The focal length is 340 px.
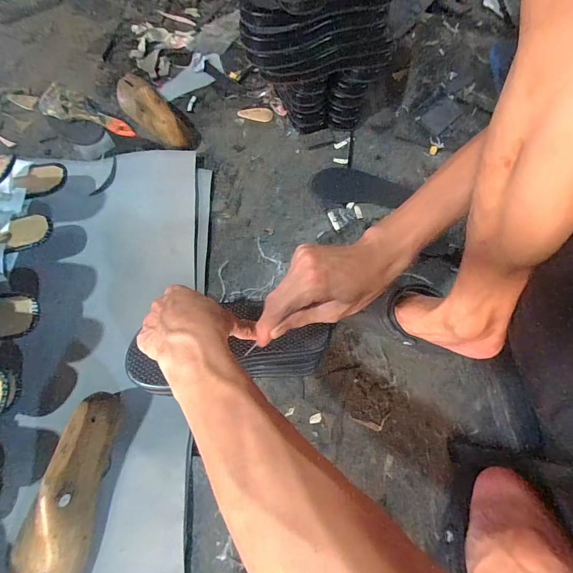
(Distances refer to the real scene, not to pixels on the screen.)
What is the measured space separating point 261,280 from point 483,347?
1.130ft

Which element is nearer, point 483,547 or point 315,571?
point 315,571

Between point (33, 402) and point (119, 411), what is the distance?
140 mm

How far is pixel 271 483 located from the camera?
180mm

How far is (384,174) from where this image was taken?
67.6cm

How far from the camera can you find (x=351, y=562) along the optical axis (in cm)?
14.9

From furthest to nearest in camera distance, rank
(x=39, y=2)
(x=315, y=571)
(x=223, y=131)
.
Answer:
(x=39, y=2)
(x=223, y=131)
(x=315, y=571)

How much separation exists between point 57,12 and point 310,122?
72.1cm

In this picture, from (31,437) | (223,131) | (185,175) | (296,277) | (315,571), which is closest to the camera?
(315,571)

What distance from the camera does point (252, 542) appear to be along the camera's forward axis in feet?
0.55

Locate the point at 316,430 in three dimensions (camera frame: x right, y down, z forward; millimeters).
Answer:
(42, 201, 472)

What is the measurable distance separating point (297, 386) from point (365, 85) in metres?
0.59

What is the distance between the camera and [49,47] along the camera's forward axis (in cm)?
79.6

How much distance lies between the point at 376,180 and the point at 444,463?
0.50 metres

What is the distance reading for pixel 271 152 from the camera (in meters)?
0.69

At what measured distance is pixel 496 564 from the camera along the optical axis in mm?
353

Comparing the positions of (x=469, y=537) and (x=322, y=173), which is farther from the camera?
(x=322, y=173)

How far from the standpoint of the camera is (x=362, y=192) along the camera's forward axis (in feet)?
2.15

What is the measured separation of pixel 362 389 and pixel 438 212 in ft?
0.92

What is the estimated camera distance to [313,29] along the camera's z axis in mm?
524

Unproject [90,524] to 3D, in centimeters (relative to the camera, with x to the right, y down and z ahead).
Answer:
(-22.0, 26.7, 37.8)

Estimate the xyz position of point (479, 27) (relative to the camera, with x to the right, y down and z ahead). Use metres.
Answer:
(0.443, -0.597, 0.776)

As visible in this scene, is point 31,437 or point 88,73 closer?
point 31,437
